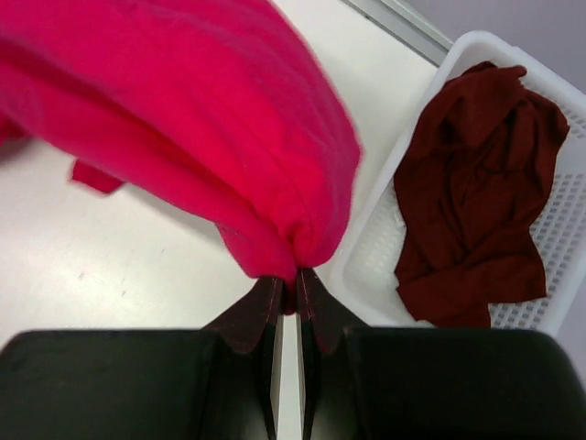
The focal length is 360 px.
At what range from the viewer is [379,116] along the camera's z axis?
494 millimetres

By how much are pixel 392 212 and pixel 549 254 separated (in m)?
0.201

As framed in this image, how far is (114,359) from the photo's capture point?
0.032 metres

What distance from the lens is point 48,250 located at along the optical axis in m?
0.422

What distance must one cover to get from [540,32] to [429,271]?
323mm

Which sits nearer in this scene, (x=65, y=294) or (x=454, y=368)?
(x=454, y=368)

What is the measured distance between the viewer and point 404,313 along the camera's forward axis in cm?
47.7

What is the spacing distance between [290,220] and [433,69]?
1.537ft

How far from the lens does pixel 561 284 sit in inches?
16.57

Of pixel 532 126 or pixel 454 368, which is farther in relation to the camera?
pixel 532 126

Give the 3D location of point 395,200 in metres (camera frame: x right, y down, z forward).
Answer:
(0.142, -0.024, 0.486)

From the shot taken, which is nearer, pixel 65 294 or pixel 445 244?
pixel 65 294

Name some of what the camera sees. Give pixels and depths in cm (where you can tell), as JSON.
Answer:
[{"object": "crumpled dark maroon t-shirt", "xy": [476, 203], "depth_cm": 49.3}, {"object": "white mesh basket", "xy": [380, 252]}]

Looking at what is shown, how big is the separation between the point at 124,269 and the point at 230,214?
34.1 centimetres

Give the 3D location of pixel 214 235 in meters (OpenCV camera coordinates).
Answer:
(-0.094, 0.021, 0.455)

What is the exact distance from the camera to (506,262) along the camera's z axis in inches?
17.91

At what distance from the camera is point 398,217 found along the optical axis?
48.7 cm

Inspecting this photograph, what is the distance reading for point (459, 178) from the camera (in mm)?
487
